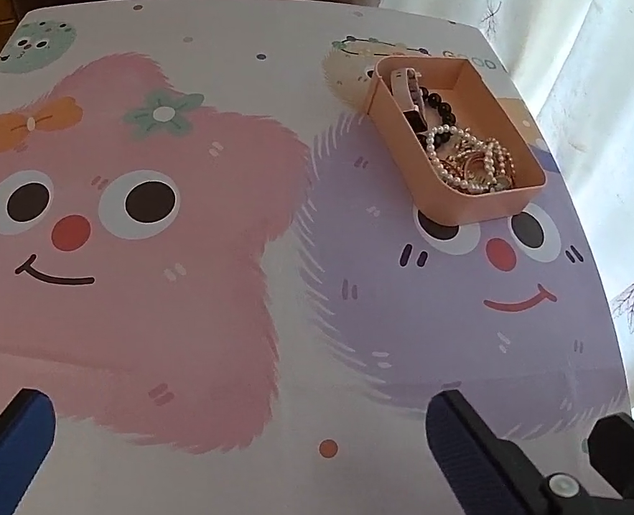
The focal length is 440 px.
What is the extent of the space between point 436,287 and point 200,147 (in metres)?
0.237

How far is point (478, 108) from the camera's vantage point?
448 millimetres

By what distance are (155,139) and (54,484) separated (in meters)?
0.302

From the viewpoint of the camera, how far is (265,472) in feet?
0.858

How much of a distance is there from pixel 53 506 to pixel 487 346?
341 mm

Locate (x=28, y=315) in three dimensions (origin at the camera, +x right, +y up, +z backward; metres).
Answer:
(-0.212, -0.044, -0.274)

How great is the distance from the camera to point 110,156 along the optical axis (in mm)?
355

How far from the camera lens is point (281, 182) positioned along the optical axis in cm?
37.2

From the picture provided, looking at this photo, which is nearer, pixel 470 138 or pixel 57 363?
pixel 57 363

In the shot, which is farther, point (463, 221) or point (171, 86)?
point (171, 86)

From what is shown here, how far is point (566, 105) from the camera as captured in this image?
0.418 m

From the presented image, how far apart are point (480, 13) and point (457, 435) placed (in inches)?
27.63

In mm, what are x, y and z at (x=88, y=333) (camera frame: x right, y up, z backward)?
(-160, -55, -279)

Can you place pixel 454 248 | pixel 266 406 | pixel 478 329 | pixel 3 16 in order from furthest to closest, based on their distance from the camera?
pixel 3 16
pixel 454 248
pixel 478 329
pixel 266 406

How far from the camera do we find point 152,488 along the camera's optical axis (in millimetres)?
240

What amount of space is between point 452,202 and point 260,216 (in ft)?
0.525

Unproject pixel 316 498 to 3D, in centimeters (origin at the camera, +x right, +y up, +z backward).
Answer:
(0.5, -15.8, -25.9)

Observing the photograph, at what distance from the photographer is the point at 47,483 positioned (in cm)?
22.3

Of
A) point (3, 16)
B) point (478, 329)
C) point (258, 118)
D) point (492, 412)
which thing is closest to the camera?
point (492, 412)

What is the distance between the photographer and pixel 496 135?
432 millimetres

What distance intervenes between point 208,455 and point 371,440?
110mm

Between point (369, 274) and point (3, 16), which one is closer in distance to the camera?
point (369, 274)

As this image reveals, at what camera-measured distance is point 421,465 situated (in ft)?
0.925
